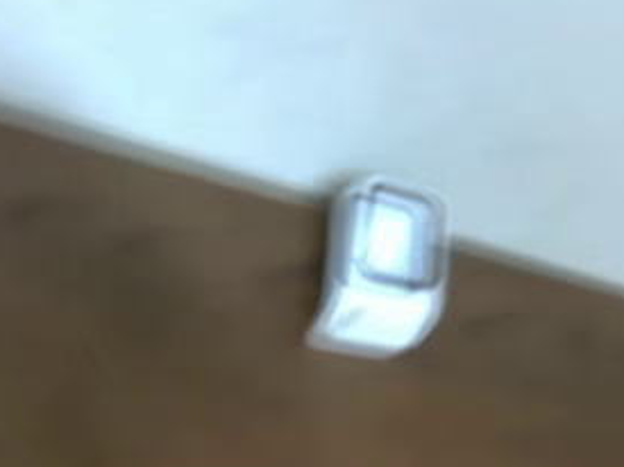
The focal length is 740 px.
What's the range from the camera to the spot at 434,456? 0.594 metres.
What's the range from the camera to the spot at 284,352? 0.600 metres.
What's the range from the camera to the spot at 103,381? 0.529 metres.
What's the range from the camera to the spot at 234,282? 0.621 metres.
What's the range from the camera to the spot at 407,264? 0.608 metres.
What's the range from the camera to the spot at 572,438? 0.662 metres.
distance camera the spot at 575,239 0.738 metres.
